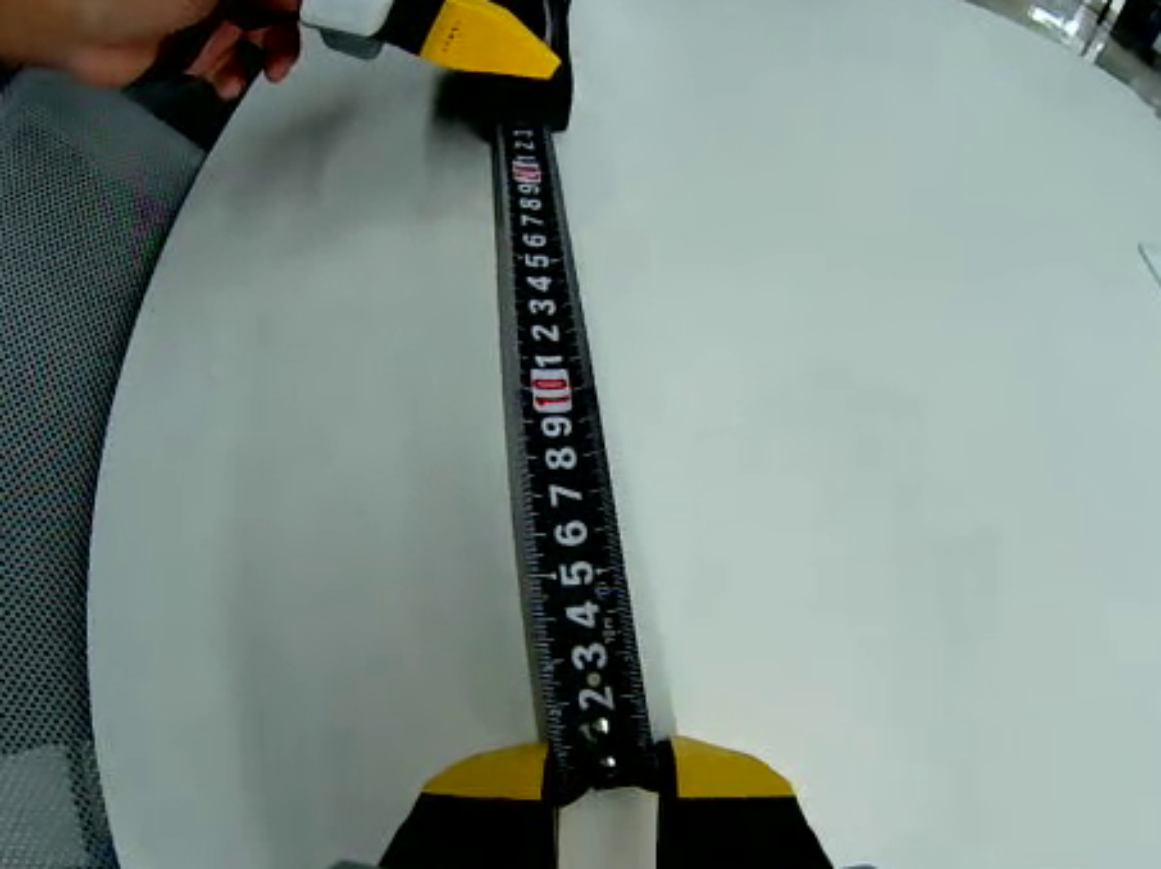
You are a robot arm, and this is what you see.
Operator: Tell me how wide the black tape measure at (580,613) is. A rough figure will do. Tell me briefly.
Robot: Roughly 1 inch.
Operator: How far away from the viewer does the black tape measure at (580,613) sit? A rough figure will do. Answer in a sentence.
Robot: The camera is 5 inches from the black tape measure at (580,613).
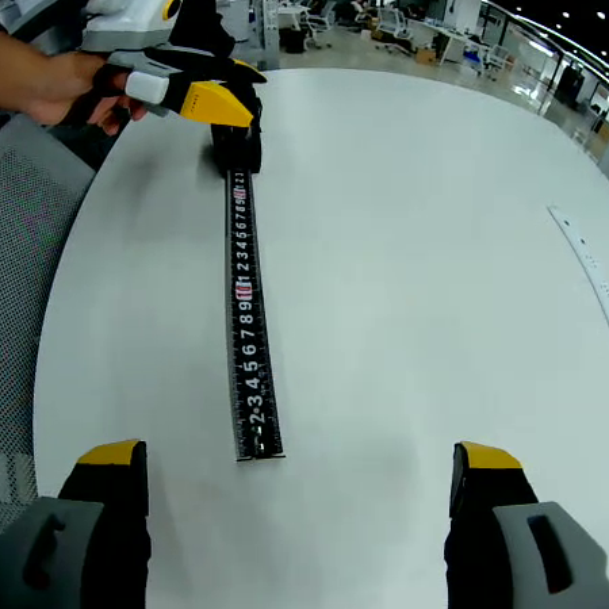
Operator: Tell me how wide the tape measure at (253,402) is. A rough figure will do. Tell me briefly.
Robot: Roughly 1 inch.
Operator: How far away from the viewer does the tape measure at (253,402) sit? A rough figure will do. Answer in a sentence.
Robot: The camera is 6 inches from the tape measure at (253,402).
